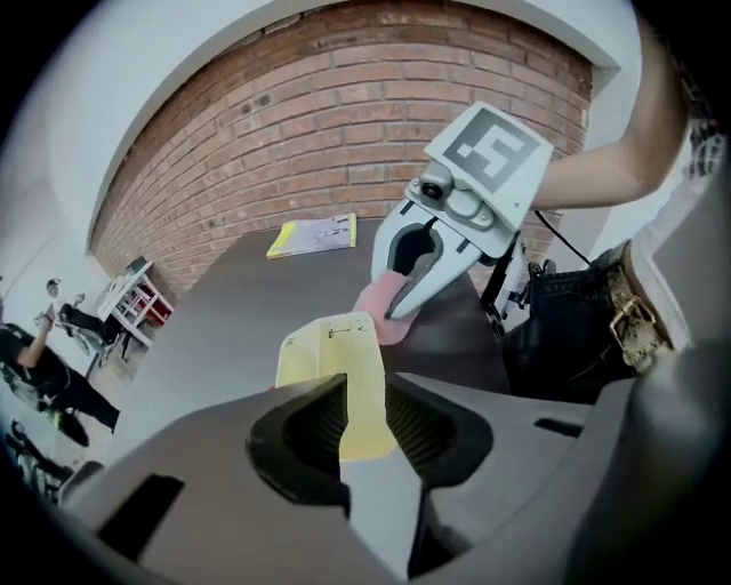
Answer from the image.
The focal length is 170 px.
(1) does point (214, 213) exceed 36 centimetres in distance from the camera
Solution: Yes.
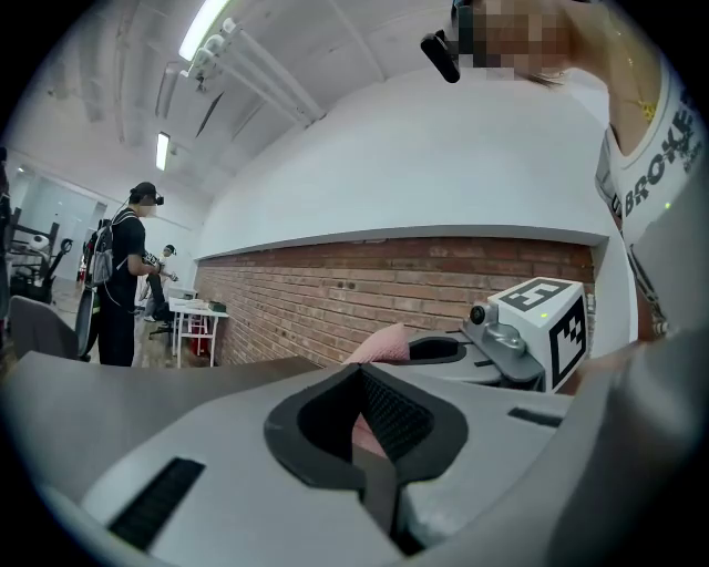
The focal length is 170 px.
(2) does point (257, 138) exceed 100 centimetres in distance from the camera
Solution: Yes.
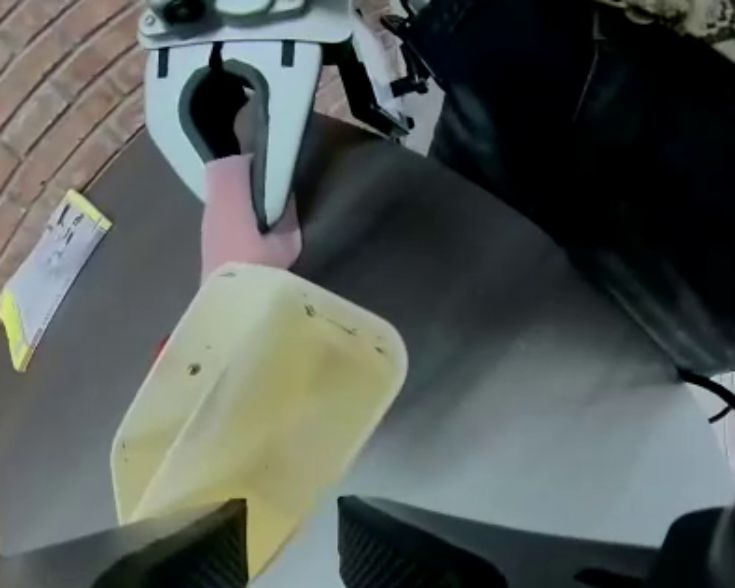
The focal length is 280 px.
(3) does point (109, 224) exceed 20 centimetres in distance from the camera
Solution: Yes.
